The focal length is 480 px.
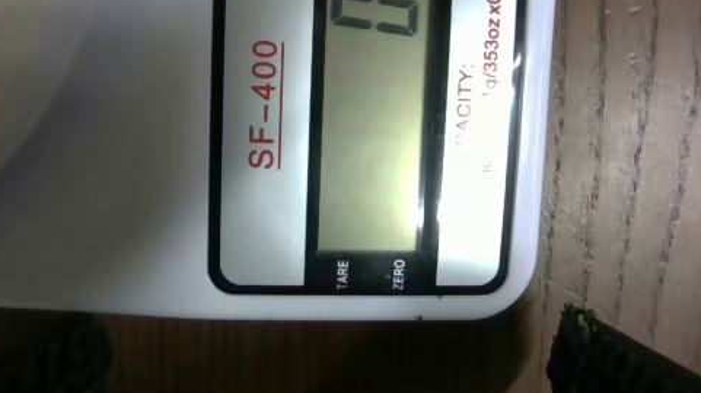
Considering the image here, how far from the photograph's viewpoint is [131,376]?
110 millimetres

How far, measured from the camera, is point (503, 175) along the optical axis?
0.091 meters

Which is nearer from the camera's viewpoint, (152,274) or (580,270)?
(152,274)

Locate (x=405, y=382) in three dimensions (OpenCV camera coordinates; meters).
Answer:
(0.013, 0.042, 0.110)

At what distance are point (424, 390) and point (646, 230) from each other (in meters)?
0.061

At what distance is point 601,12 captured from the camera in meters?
0.101

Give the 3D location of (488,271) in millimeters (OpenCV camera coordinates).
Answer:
(26, 14, 92)

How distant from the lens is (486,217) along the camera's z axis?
3.59 inches

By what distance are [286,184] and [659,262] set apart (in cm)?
8.5

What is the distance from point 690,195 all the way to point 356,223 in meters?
0.076

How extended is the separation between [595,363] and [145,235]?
8.6 centimetres

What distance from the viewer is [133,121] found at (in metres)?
0.083

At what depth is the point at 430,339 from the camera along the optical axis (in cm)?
10.9

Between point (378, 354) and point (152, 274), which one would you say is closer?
point (152, 274)

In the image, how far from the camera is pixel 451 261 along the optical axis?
0.299 ft

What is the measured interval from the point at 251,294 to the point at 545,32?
7.5 cm

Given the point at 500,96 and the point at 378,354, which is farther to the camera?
the point at 378,354

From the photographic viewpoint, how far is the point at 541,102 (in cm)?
9.1

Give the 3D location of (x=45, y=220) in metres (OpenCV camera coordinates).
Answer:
(-0.056, 0.004, 0.085)

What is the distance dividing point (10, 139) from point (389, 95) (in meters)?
0.065

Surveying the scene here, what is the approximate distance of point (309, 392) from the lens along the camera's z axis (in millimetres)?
110
